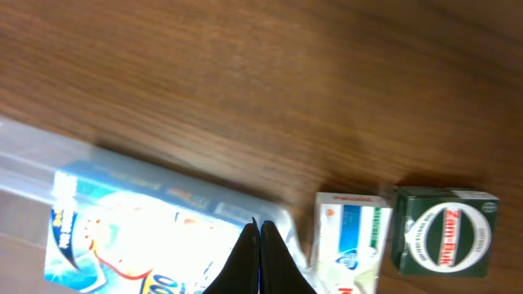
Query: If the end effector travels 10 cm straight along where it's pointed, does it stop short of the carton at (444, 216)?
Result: No.
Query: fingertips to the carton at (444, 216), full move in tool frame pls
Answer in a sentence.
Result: Measured from the fingertips in the end effector's frame, the carton at (444, 216) lies 5.3 in to the right, 2.2 in down and 3.2 in forward.
